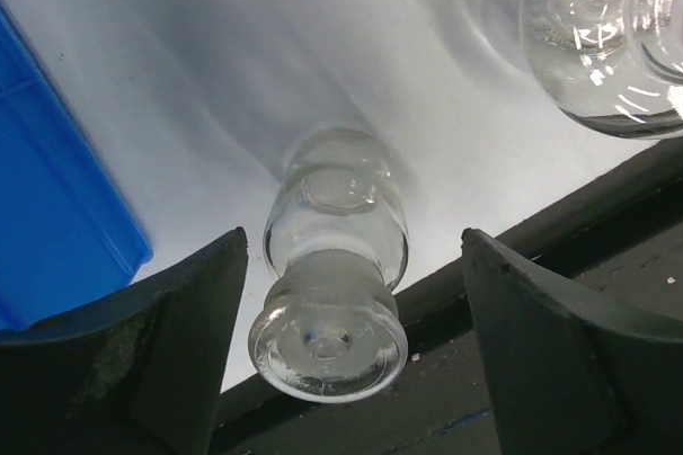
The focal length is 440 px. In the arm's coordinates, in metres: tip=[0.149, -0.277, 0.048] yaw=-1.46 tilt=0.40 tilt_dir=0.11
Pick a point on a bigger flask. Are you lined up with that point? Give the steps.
Bigger flask: pixel (624, 16)
Spot straight below the gripper: (352, 240)
Offset right in the image ~ 0.064 m
Offset up in the image ~ 0.073 m
Image right, in the arm's axes = (cos(yaw), sin(yaw)) = (cos(-1.46), sin(-1.46)) = (0.111, -0.994)
Image up, in the arm's axes = (-sin(yaw), cos(yaw)) = (0.994, 0.111)
Move = offset right * image right + offset up * image up = 0.064 * (0.111, -0.994) + 0.073 * (0.994, 0.111) = (0.080, -0.056) m
Goal = tip + move = (0.149, -0.277) + (0.080, -0.056) = (0.229, -0.333) m
Distance to move = sqrt(0.080**2 + (-0.056)**2) = 0.098 m
Lined up (within 0.02 m)? 0.098 >= 0.02, so no
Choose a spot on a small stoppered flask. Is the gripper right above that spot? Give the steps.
Small stoppered flask: pixel (331, 252)
Spot straight below the gripper: (352, 240)
Offset right in the image ~ -0.005 m
Offset up in the image ~ 0.015 m (measured parallel to the ground, though from here the point appears below the landing spot)
Image right, in the arm's axes = (cos(yaw), sin(yaw)) = (cos(-1.46), sin(-1.46)) = (0.111, -0.994)
Image up, in the arm's axes = (-sin(yaw), cos(yaw)) = (0.994, 0.111)
Move = offset right * image right + offset up * image up = -0.005 * (0.111, -0.994) + 0.015 * (0.994, 0.111) = (0.014, 0.007) m
Goal = tip + move = (0.149, -0.277) + (0.014, 0.007) = (0.163, -0.270) m
Distance to move = sqrt(0.014**2 + 0.007**2) = 0.016 m
Lined up (within 0.02 m)? 0.016 < 0.02, so yes
